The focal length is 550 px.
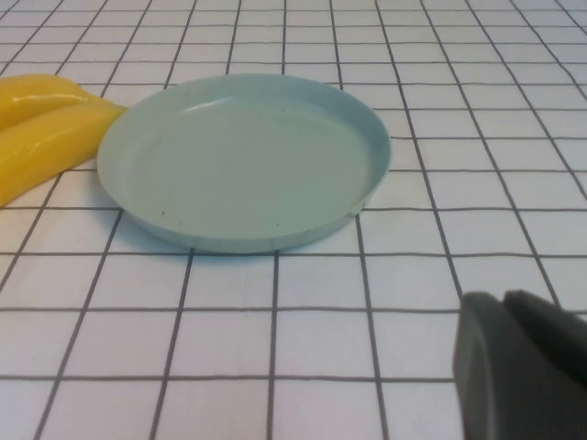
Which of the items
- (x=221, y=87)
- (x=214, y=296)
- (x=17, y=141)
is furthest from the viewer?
(x=221, y=87)

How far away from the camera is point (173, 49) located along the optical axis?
0.534 metres

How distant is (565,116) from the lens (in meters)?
0.442

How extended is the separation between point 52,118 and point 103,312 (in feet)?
0.494

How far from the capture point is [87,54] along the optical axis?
52.5cm

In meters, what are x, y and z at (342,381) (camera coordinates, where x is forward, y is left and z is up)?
(0.263, -0.024, -0.071)

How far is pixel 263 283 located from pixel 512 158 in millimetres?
211

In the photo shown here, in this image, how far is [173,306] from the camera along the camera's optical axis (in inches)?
11.73

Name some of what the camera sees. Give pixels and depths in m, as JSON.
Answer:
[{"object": "blue-green plate", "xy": [238, 155], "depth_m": 0.398}]

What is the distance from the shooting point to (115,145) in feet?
1.258

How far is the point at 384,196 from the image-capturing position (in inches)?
14.45

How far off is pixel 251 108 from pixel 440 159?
6.04 inches

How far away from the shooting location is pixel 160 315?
0.293 meters

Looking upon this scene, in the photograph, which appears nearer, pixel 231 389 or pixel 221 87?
pixel 231 389

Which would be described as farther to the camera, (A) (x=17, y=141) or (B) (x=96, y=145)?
(B) (x=96, y=145)

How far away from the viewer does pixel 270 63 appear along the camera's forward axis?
1.680ft

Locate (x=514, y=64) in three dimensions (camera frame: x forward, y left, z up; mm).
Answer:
(509, -202, 152)

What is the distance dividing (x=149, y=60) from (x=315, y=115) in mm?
183
